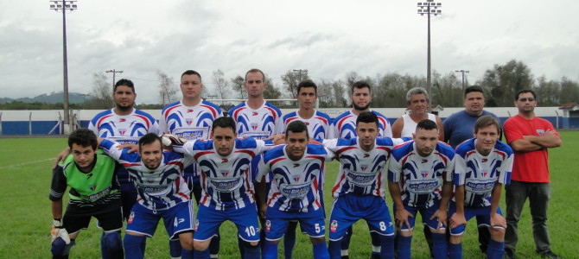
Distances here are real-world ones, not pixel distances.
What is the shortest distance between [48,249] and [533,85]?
54.0 meters

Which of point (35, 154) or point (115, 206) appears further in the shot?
point (35, 154)

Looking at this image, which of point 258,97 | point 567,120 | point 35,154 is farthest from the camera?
point 567,120

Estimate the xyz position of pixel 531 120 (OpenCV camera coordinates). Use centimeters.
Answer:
(266, -10, 447)

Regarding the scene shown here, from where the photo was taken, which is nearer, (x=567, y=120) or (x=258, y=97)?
(x=258, y=97)

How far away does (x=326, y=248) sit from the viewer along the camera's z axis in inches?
149

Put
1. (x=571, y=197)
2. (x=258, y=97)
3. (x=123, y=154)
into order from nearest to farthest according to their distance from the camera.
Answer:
(x=123, y=154) → (x=258, y=97) → (x=571, y=197)

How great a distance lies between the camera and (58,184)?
373cm

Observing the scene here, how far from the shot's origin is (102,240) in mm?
3938

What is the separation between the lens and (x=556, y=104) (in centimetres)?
5016

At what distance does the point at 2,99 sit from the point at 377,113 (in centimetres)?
6210

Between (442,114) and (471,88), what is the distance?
3664cm

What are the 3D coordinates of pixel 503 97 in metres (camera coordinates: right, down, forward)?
(24.87, -3.67, 47.22)

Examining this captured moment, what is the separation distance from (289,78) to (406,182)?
145 ft

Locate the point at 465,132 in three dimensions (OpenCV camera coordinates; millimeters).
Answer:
(1888, 32, 4359)

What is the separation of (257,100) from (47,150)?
58.4ft

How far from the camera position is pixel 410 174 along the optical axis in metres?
3.86

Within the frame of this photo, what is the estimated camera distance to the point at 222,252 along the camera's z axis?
467 cm

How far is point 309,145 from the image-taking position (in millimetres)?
3830

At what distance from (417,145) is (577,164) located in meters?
11.0

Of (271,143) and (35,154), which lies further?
(35,154)

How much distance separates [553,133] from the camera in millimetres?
4309

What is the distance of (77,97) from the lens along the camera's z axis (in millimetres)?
69875
